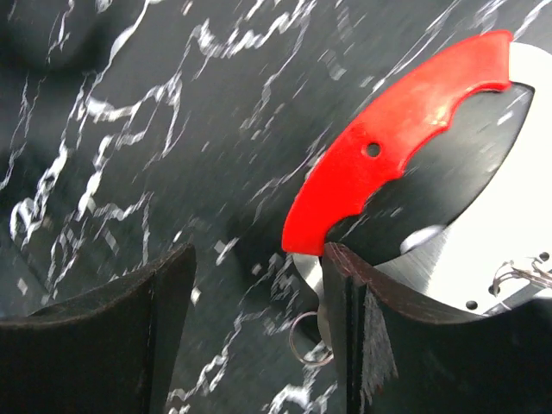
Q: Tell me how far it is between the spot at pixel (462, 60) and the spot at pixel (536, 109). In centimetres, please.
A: 3.1
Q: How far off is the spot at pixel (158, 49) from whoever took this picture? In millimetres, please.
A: 180
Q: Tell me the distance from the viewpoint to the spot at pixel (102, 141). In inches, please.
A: 8.0
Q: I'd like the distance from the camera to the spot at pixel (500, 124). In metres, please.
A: 0.123
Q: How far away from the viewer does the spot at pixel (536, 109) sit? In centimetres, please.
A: 11.8
